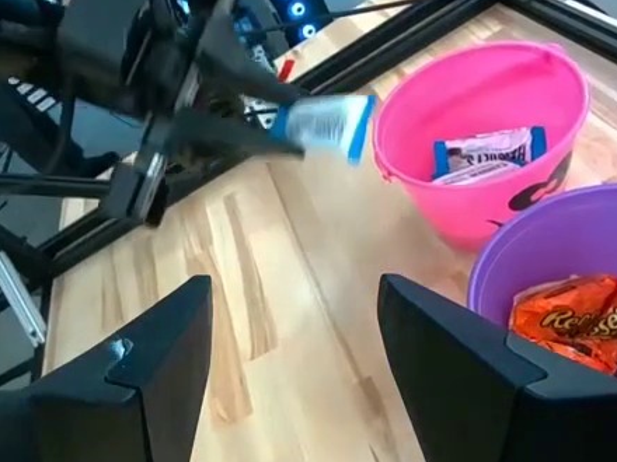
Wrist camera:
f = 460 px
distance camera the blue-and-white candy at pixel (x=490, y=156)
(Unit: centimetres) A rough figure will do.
Approx. 41cm.
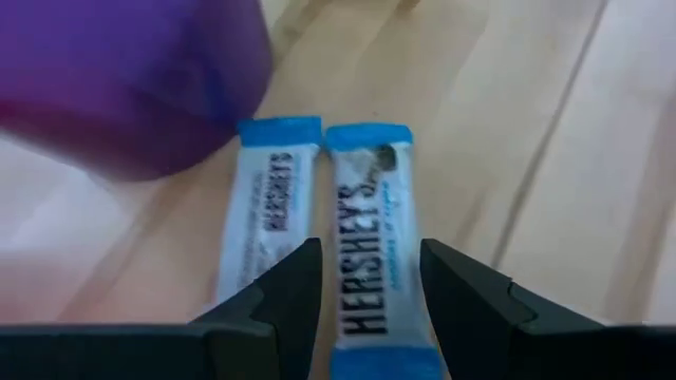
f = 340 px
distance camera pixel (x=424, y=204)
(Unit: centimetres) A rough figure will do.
Approx. 13cm.
